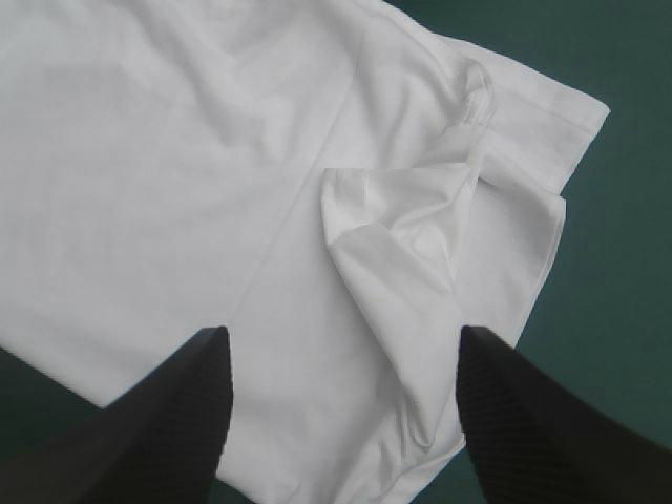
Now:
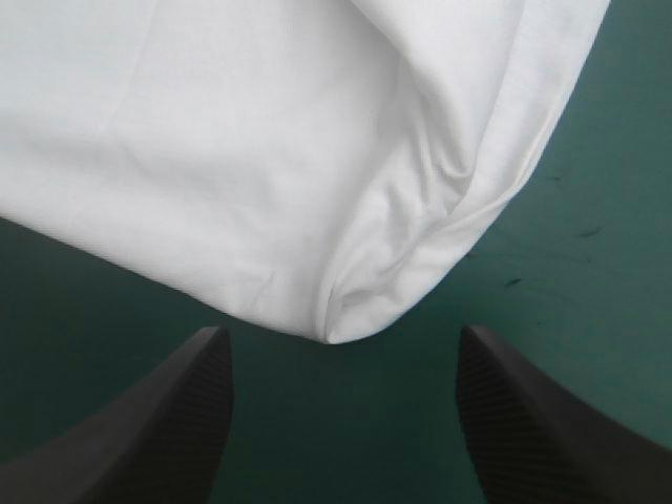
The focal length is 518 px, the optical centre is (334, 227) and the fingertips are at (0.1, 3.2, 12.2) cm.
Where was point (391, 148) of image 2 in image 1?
[384, 416]
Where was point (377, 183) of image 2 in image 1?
[374, 438]
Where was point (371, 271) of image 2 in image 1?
[366, 499]
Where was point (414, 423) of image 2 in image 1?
out of view
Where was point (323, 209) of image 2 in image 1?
[338, 444]
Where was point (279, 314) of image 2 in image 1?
out of view
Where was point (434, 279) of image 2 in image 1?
[406, 502]
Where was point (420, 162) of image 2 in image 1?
[402, 430]
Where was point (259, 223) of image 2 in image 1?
[294, 447]
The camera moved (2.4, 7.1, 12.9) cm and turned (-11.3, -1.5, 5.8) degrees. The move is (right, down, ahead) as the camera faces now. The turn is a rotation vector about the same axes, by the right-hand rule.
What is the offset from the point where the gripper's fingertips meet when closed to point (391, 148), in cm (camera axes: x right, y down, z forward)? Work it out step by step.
Same point in image 1: (384, 416)
Lens distortion: small
With the camera's turn undone = (384, 416) rotated by (11.3, 1.5, -5.8) degrees = (408, 301)
Disparity in y = 301 - 148 = 153 px
Pixels from centre = 301 - 227 = 74 px
Depth = (focal length * move down - pixels from centre * move ahead) / disparity = (518 * 7.1 - 74 * 12.9) / 153 = (3677.8 - 954.6) / 153 = 2723.2 / 153 = 17.8 cm
Right of the camera = (x - centre x) * depth / focal length = (391 - 334) * 17.8 / 518 = 2.0 cm
Down from the camera = (y - centre y) * depth / focal length = (148 - 227) * 17.8 / 518 = -2.7 cm
From the fingertips = (right, down, depth) - fingertips = (2.0, -2.7, 17.8) - (0.1, 3.2, 12.2) = (1.9, -5.9, 5.6) cm
If I closed now, would that point be between the fingertips? no
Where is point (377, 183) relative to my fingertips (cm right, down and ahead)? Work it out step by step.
Same point in image 1: (374, 438)
Lens distortion: small
With the camera's turn undone = (374, 438) rotated by (11.3, 1.5, -5.8) degrees = (400, 322)
Disparity in y = 322 - 183 = 139 px
Pixels from centre = 322 - 227 = 95 px
Depth = (focal length * move down - pixels from centre * move ahead) / disparity = (518 * 7.1 - 95 * 12.9) / 139 = (3677.8 - 1225.5) / 139 = 2452.3 / 139 = 17.6 cm
Right of the camera = (x - centre x) * depth / focal length = (377 - 334) * 17.6 / 518 = 1.5 cm
Down from the camera = (y - centre y) * depth / focal length = (183 - 227) * 17.6 / 518 = -1.5 cm
From the fingertips = (right, down, depth) - fingertips = (1.5, -1.5, 17.6) - (0.1, 3.2, 12.2) = (1.4, -4.7, 5.4) cm
If I closed now, would that point be between the fingertips? no
